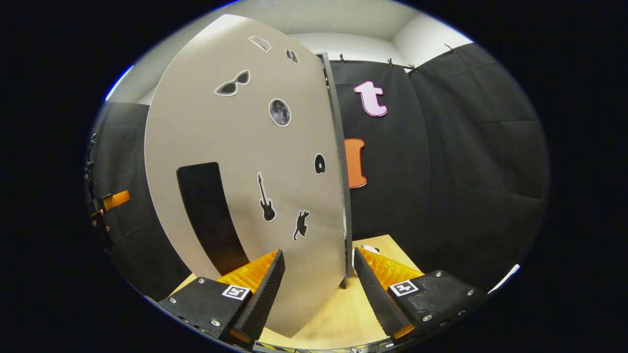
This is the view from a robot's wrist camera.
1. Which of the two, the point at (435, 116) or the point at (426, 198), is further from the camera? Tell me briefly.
I think the point at (426, 198).
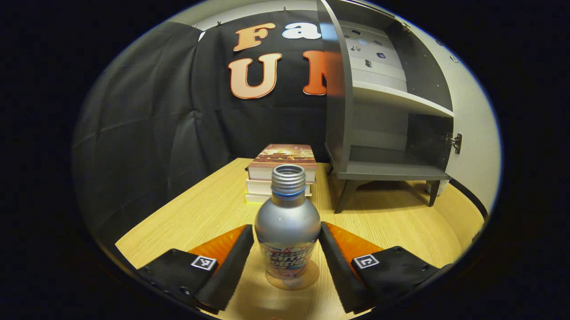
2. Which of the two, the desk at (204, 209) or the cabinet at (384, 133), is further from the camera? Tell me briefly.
I think the cabinet.
